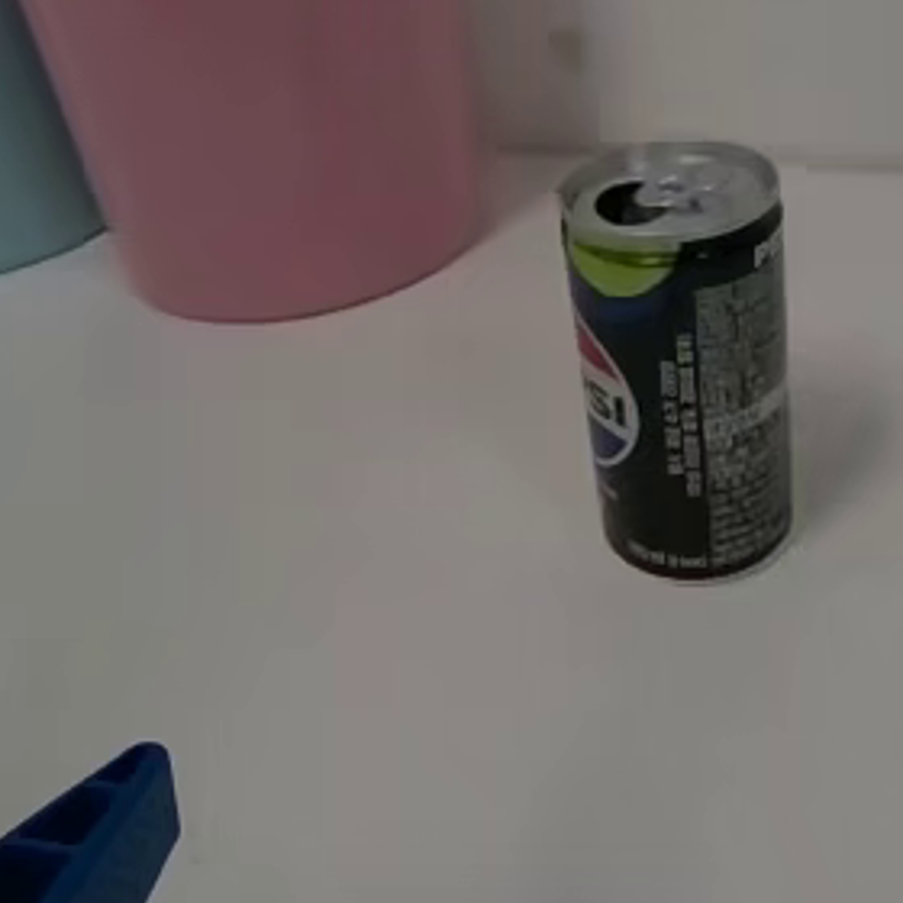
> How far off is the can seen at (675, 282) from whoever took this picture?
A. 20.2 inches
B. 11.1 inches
B
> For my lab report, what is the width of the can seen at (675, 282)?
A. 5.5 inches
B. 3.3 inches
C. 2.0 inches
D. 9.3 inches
C
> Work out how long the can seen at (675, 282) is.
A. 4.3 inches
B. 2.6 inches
A
